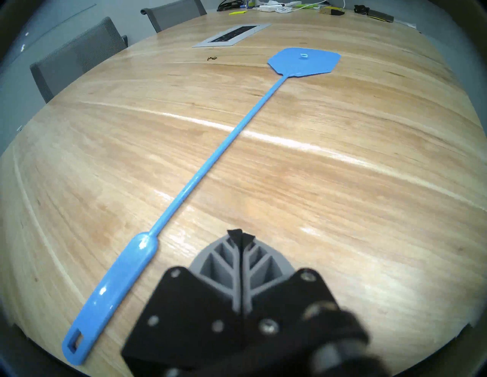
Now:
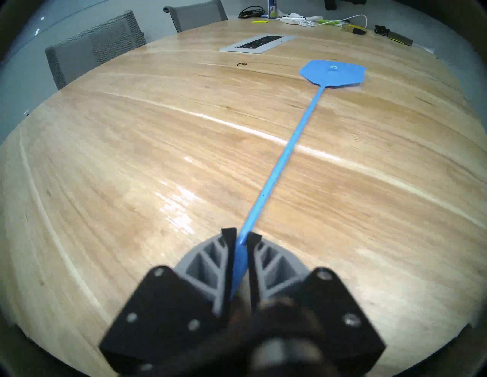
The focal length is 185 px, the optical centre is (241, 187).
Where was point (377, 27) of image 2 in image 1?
[356, 7]
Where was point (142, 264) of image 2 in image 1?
[111, 254]
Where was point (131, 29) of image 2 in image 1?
[111, 35]
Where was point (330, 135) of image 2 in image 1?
[287, 119]
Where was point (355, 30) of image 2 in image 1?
[332, 12]
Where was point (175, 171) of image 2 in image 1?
[140, 170]
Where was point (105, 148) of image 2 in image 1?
[83, 155]
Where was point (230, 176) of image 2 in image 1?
[188, 169]
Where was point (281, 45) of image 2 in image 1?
[254, 35]
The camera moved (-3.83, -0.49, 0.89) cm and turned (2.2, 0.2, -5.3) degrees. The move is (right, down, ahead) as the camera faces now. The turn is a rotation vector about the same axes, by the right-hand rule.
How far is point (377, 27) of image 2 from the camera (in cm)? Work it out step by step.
Match in image 1: (356, 7)
Lens distortion: too large to triangulate
Estimated depth ≈ 66.9 cm
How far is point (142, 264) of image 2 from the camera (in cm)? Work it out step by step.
Match in image 1: (111, 254)
Lens distortion: too large to triangulate
Estimated depth ≈ 11.5 cm
